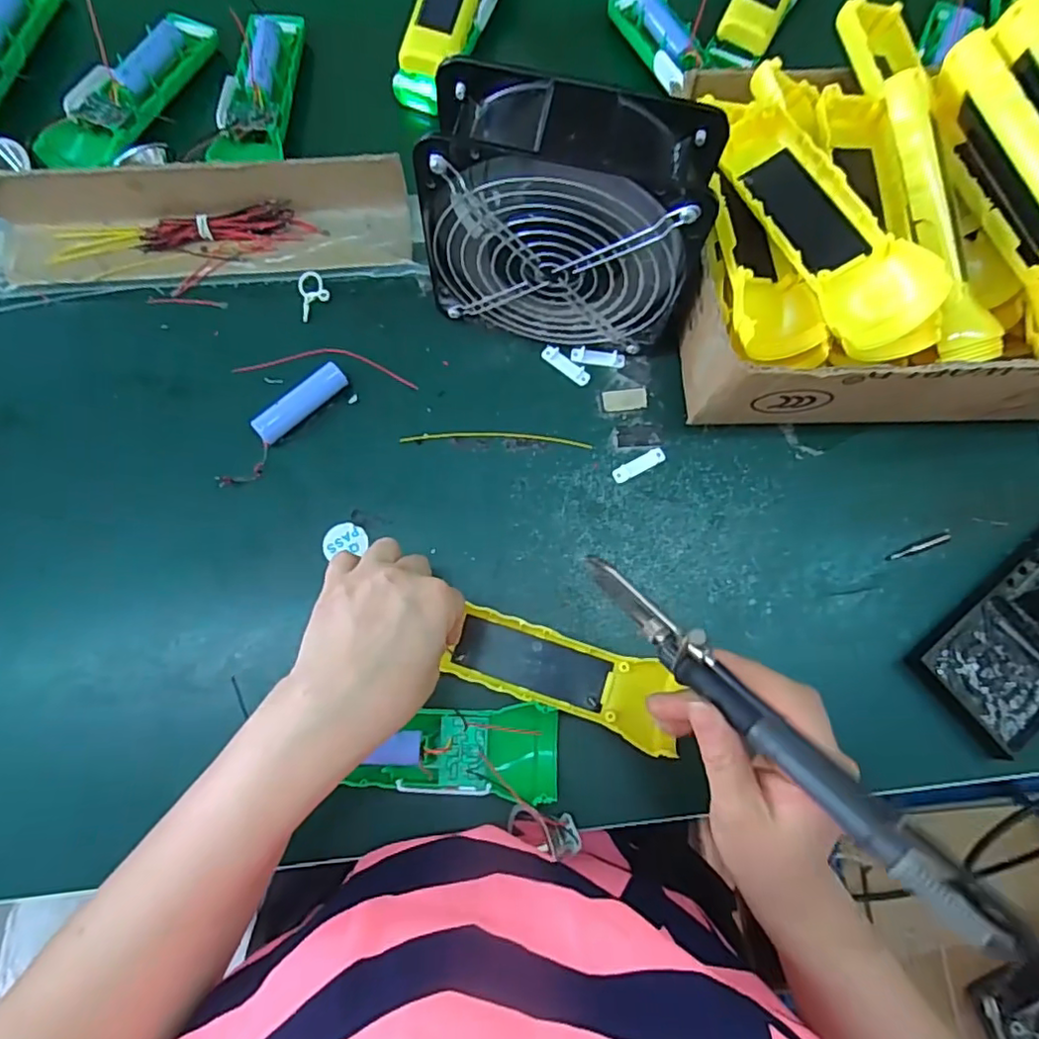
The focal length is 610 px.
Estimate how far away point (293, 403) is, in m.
0.387
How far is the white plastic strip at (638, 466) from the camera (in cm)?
40.0
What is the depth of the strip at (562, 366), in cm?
41.6
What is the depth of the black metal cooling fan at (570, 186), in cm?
35.9
